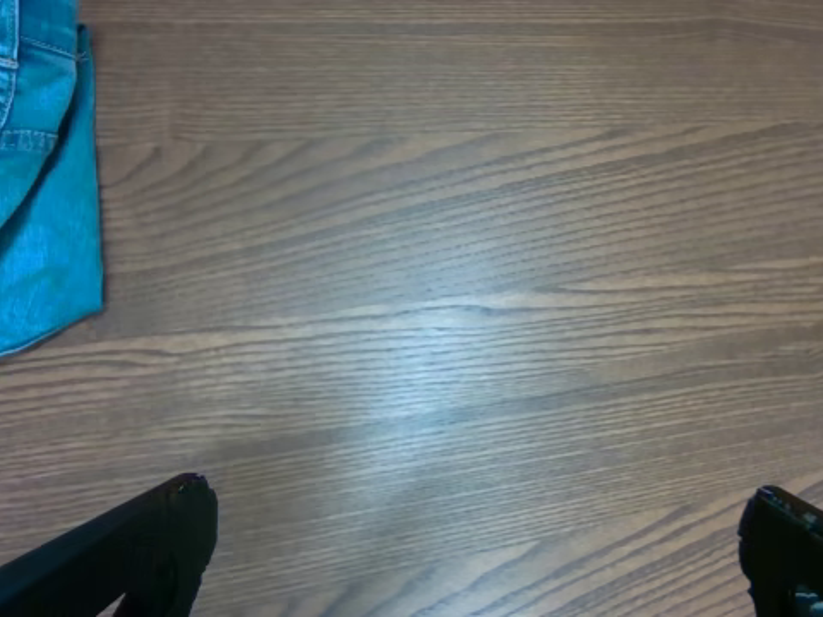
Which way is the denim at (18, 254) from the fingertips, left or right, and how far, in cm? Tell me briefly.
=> Probably 25.8cm to the left.
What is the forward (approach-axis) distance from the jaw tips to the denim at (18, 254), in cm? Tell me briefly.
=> 21.7cm in the pointing direction.
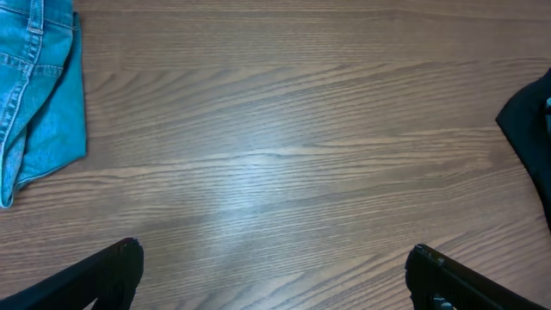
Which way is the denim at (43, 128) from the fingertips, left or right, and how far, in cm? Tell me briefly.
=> Probably 26.0cm to the left.
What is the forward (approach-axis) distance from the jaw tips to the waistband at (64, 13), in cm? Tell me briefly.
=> 27.0cm in the pointing direction.
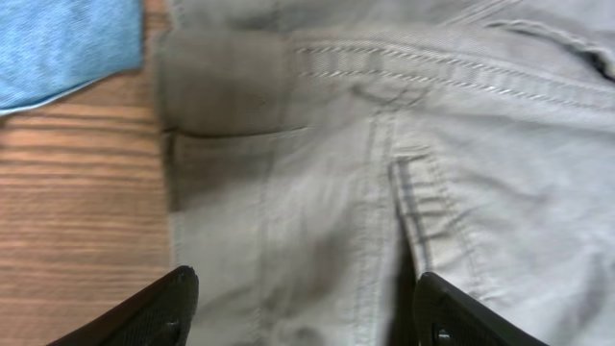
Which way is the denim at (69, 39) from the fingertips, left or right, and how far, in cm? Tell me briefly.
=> Probably 9.2cm to the left.
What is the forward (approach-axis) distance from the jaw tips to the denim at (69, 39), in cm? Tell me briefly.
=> 5.9cm in the pointing direction.
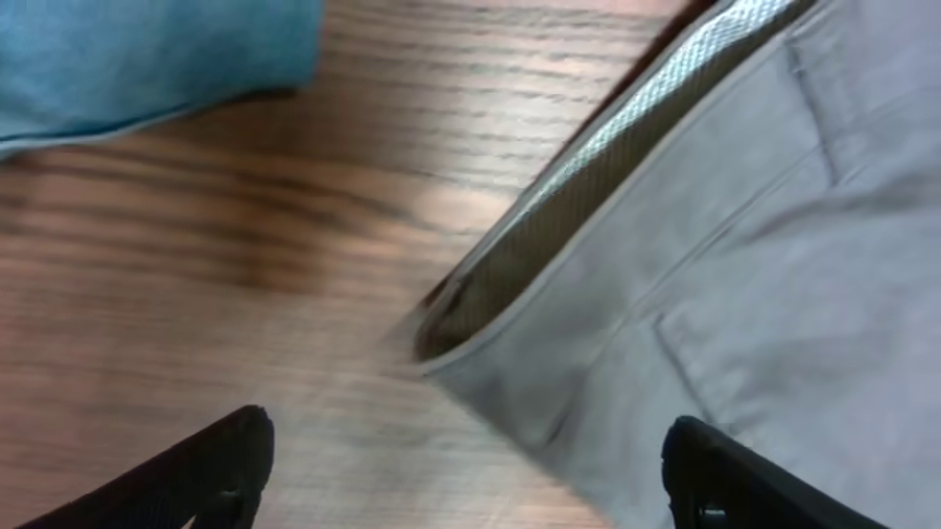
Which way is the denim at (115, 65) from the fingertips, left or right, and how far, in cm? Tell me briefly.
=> Probably 7.0cm to the left.
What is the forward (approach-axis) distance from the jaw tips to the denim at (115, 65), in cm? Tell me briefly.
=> 3.0cm in the pointing direction.
